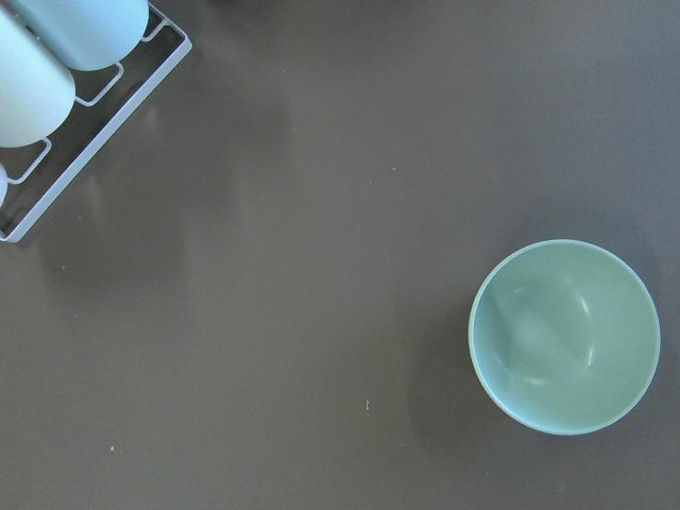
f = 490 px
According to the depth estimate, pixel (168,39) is 434 millimetres from the camera.
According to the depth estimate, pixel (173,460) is 399 millimetres from the camera.
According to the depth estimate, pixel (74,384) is 406 millimetres from the camera.
